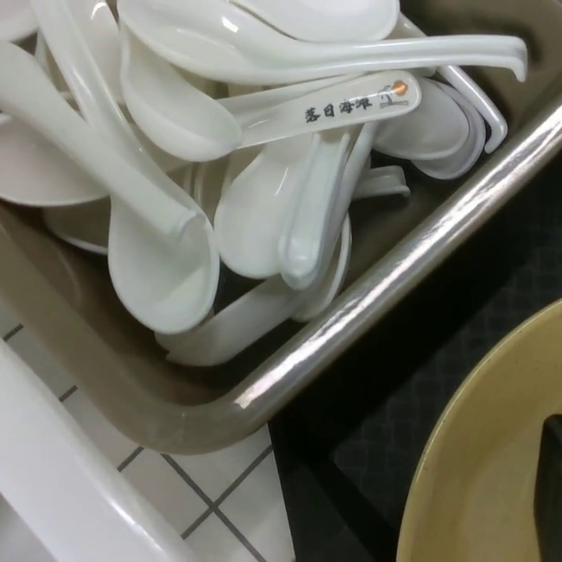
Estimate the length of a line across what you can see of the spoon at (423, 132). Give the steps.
Physical size ≈ 3.3 cm
Opposite edges: (403, 159), (451, 97)
Size in pixels = √((451 − 403)² + (159 − 97)²) = 78 px
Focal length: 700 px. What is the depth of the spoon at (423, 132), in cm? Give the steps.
Depth = focal length × physical size ÷ size in pixels = 700 × 3.3 ÷ 78 = 29.6 cm
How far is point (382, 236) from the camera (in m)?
0.328
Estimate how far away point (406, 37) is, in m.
0.293
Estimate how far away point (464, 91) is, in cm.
30.3
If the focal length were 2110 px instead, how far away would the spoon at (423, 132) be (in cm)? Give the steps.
Depth = focal length × physical size ÷ size in pixels = 2110 × 3.3 ÷ 78 = 89.3 cm
